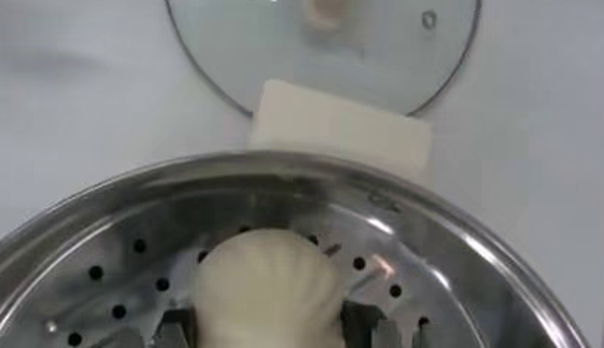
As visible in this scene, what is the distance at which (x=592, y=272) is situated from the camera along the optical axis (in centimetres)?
45.1

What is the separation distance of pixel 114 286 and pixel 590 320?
1.348 ft

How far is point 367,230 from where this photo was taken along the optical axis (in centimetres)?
25.1

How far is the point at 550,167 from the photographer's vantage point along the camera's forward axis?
45.8cm

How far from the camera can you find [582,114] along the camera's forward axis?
1.550 feet

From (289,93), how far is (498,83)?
0.999 ft

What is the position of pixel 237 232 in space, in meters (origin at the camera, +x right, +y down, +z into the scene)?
(-0.035, 0.032, 0.260)

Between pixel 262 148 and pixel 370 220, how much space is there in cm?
7.3

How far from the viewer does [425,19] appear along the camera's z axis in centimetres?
44.9

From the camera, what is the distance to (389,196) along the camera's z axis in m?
0.203

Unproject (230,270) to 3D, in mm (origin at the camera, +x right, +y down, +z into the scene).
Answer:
(-35, 46, 229)

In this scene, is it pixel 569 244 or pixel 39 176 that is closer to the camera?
pixel 39 176

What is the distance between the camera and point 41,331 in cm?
21.9

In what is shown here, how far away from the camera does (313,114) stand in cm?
21.6

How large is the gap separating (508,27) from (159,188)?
37.9 cm

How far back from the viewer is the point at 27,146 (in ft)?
1.203

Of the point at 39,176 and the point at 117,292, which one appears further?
the point at 39,176

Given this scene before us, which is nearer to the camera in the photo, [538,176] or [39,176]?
[39,176]

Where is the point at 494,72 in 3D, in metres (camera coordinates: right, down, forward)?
(0.170, -0.089, 0.459)

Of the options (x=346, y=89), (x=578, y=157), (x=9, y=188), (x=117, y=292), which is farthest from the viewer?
(x=578, y=157)

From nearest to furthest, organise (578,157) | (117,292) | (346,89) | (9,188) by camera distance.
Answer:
1. (117,292)
2. (9,188)
3. (346,89)
4. (578,157)

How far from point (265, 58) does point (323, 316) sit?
252 mm

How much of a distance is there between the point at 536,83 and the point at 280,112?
0.340 metres
